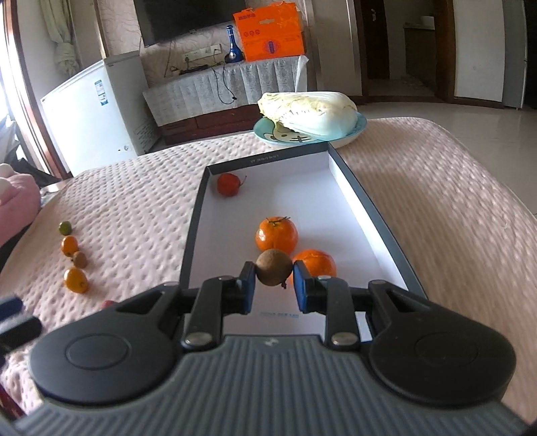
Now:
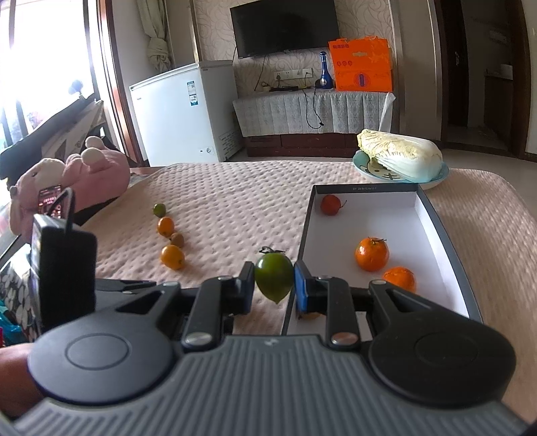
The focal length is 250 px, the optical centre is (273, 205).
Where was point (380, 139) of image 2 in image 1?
[282, 100]
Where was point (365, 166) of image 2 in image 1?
[270, 133]
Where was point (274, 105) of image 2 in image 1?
[183, 87]
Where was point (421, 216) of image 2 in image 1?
[337, 179]
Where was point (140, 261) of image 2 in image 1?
[52, 290]
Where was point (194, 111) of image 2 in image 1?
[105, 111]
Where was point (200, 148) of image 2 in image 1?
[118, 147]
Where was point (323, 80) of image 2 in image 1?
[232, 54]
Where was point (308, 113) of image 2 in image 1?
[219, 89]
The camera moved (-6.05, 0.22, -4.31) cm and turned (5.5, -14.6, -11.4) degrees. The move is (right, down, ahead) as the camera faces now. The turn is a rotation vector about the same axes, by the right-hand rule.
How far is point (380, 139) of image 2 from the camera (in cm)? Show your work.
Same point in image 1: (282, 100)
Lens distortion: too large to triangulate
Depth ≈ 46.0 cm
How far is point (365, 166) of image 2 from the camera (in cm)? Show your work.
Same point in image 1: (270, 133)
Lens distortion: too large to triangulate
Depth ≈ 50.3 cm
